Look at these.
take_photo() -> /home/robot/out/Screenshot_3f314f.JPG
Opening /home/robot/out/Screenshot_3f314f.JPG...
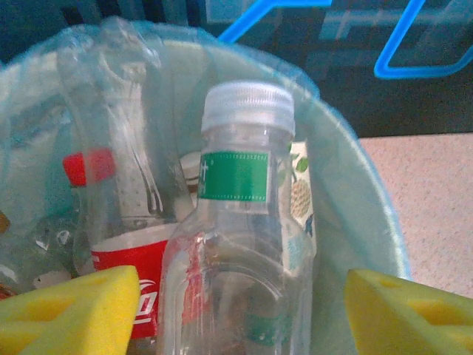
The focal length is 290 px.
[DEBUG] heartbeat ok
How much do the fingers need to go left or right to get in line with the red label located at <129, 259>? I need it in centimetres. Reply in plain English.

To be in line with the red label located at <129, 259>, the fingertips should slide 5.6 centimetres left.

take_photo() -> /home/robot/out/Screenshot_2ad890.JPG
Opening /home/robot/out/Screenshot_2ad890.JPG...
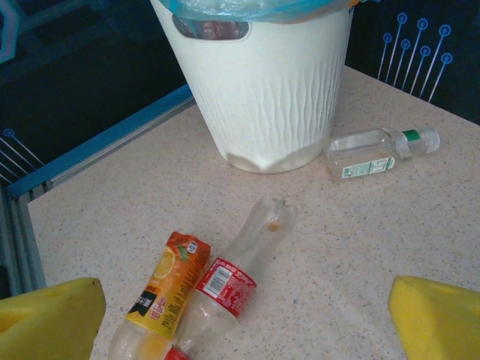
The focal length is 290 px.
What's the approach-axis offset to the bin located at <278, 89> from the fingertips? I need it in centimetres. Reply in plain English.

In the gripper's forward direction, the gap from the tips to the bin located at <278, 89> measures 29.6 centimetres.

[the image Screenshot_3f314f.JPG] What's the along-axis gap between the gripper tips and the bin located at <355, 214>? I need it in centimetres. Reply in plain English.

The bin located at <355, 214> lies ahead of the gripper tips, along the gripper axis, by 5.8 centimetres.

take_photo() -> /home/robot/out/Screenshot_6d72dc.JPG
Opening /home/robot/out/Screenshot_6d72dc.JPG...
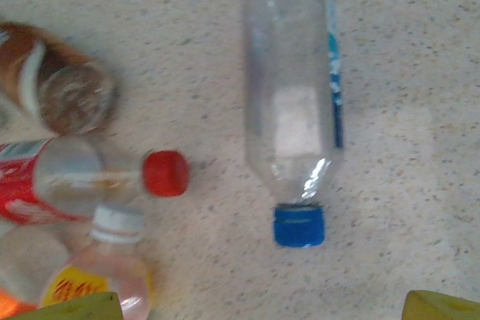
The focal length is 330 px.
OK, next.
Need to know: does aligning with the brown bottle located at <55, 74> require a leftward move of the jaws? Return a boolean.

true

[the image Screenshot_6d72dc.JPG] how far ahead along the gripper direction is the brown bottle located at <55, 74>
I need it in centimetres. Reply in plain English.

The remaining forward travel before the fingers are even with the brown bottle located at <55, 74> is 14.1 centimetres.

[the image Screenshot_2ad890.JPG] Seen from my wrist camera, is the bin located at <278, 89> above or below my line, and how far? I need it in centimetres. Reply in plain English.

In the end effector frame, the vertical misalignment between the approach axis and the bin located at <278, 89> is 1.7 centimetres up.

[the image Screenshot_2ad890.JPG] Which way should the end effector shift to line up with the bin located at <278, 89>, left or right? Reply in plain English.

Aligning the TCP with the bin located at <278, 89> requires a shift to the right.

